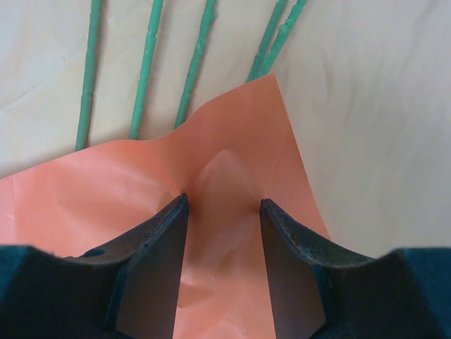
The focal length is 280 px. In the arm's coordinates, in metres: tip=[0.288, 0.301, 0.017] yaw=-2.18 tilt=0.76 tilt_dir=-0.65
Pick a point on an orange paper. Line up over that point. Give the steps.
Orange paper: pixel (234, 157)
Spot straight below the gripper: (223, 203)
Error right in the picture ≈ 0.006 m
Error up in the picture ≈ 0.025 m
Picture right, in the arm's axes = (cos(yaw), sin(yaw)) = (cos(-2.18), sin(-2.18)) = (-0.572, -0.820)
Picture up, in the arm's axes = (-sin(yaw), cos(yaw)) = (0.820, -0.572)
Move = error right × picture right + error up × picture up = 0.006 × (-0.572, -0.820) + 0.025 × (0.820, -0.572) = (0.017, -0.019) m
Target = tip + move = (0.288, 0.301) + (0.017, -0.019) = (0.305, 0.282) m
Distance to move = √(0.017² + (-0.019)²) = 0.025 m
Lined up already (within 0.02 m)? 0.025 ≥ 0.02, so no
